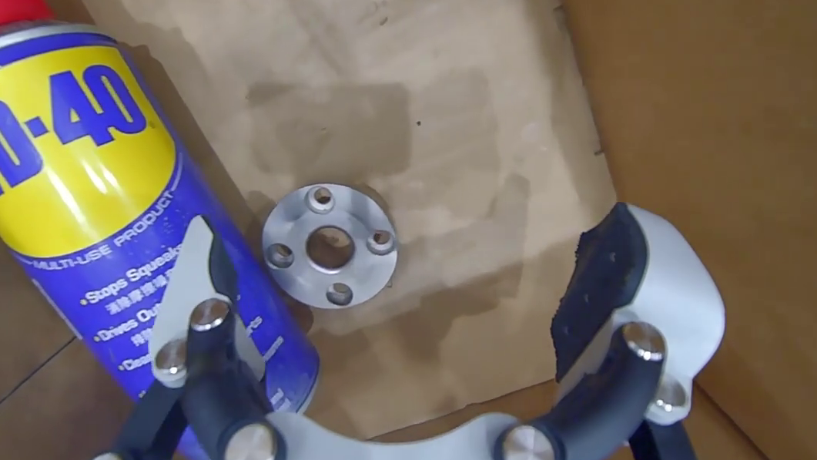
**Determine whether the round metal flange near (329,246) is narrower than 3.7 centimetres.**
Nope

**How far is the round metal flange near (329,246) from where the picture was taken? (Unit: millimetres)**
153

